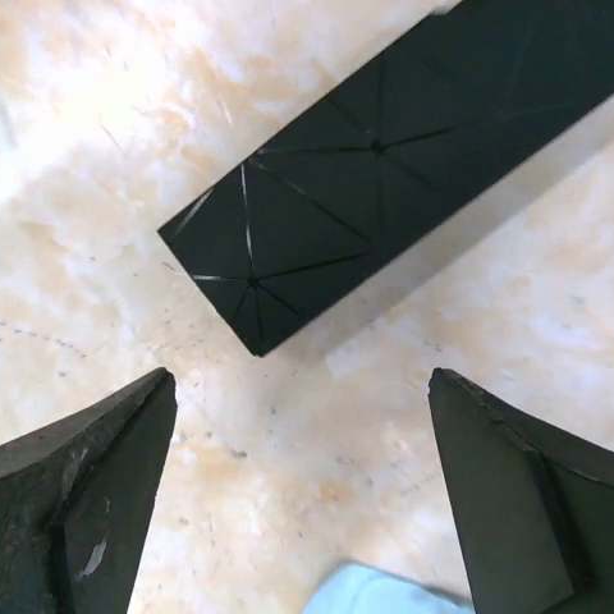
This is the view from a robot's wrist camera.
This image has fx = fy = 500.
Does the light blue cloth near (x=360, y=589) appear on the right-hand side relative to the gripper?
yes
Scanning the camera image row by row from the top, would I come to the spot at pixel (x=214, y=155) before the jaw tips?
yes
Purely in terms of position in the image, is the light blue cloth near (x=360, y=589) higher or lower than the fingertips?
lower
